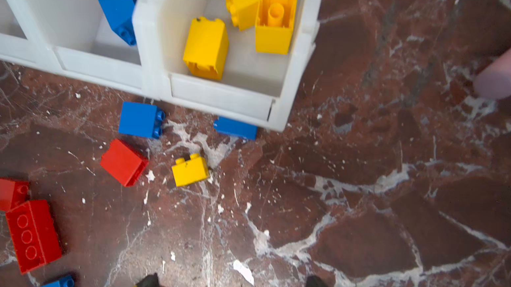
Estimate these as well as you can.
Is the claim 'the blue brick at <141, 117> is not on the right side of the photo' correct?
yes
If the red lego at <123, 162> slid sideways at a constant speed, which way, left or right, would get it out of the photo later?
right
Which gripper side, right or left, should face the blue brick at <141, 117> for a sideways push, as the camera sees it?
left
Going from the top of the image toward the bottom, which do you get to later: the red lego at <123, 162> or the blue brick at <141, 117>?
the red lego
